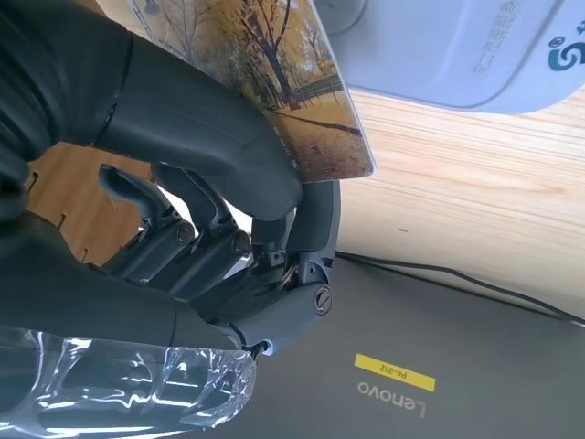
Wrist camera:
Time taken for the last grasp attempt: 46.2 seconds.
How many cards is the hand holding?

Just one.

The laptop at <462, 367> from point <456, 382>, distance? In meters, please. Tell me briefly.

Somewhere around 0.016 m.

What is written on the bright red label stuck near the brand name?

The label is yellow, not red; it reads P4-212.

Distance between point <549, 389> and point <370, 379> please
In meters, please. Tell me briefly.

They're about 0.163 m apart.

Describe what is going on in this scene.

A dark robotic hand is holding a card printed with a picture of trees in autumn colours. Around it are a pale wooden surface, a dark grey Lenovo device and part of a whitish object with a teal logo. A thin black cable runs along the edge of the device.

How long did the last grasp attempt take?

The last grasp attempt took 46.2 seconds.

